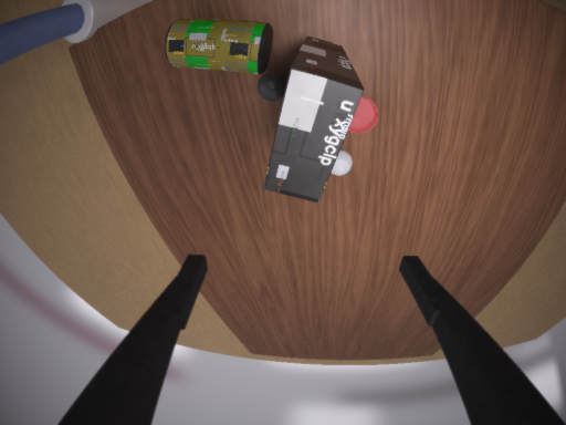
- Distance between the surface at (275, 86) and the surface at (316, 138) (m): 0.17
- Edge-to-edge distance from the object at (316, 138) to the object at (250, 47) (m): 0.04
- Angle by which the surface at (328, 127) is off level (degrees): 0
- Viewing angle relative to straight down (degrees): 45
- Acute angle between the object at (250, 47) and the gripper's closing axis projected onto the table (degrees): 8
